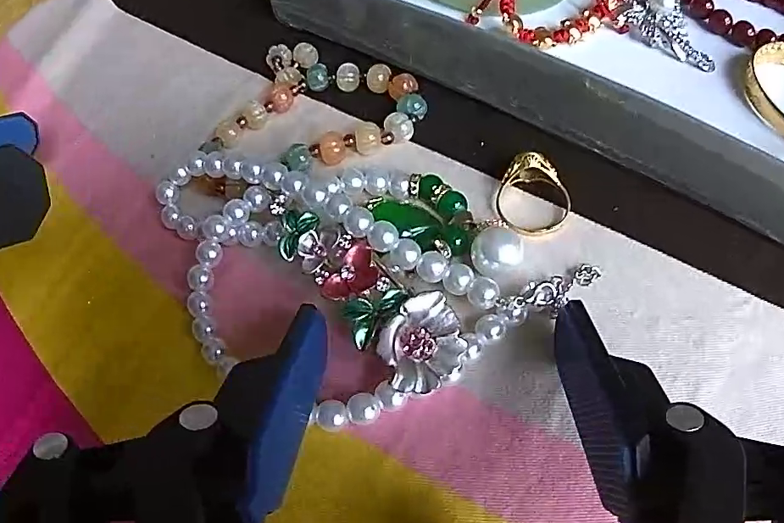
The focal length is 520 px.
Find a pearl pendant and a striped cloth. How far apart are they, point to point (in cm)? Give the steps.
Pearl pendant: pixel (499, 251), depth ≈ 13.4 cm
Striped cloth: pixel (61, 331), depth ≈ 12.5 cm
Difference across the image ≈ 13.5 cm
Depth difference = 13.4 − 12.5 = 0.9 cm
Straight-line distance = √(difference across the image² + depth difference²) = √(13.5² + 0.9²) = 13.5 cm
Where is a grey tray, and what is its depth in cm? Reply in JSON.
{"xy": [649, 136], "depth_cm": 14.3}
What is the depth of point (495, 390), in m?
0.118
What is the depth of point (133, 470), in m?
0.060
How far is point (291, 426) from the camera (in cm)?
8.6
